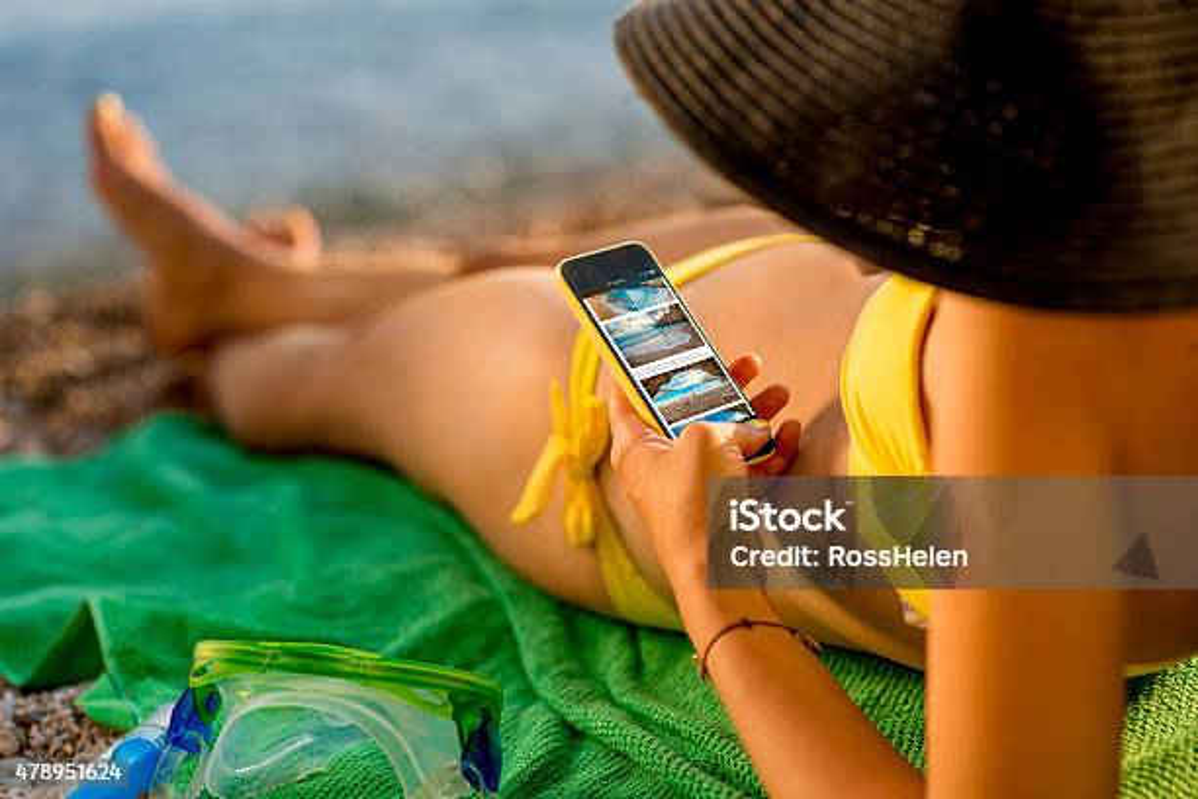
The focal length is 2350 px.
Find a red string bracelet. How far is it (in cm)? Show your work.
Pixel: (750, 625)
Edge pixels: (691, 657), (817, 641)
Apparent size = √((817 − 691)² + (657 − 641)²) = 127 px
Real size ≈ 5.6 cm
Distance = focal length × real size ÷ apparent size = 2350 × 5.6 ÷ 127 = 103.6 cm
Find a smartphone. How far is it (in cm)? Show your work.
Pixel: (652, 341)
Edge pixels: (582, 255), (752, 463)
Apparent size = √((752 − 582)² + (463 − 255)²) = 269 px
Real size ≈ 12.7 cm
Distance = focal length × real size ÷ apparent size = 2350 × 12.7 ÷ 269 = 110.9 cm
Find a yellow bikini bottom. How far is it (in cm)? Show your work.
Pixel: (590, 449)
Edge pixels: (613, 606), (680, 261)
Apparent size = √((680 − 613)² + (606 − 261)²) = 351 px
Real size ≈ 18.2 cm
Distance = focal length × real size ÷ apparent size = 2350 × 18.2 ÷ 351 = 121.9 cm
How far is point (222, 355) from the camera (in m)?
1.678
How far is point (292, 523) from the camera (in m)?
1.440
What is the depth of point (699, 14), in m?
0.924
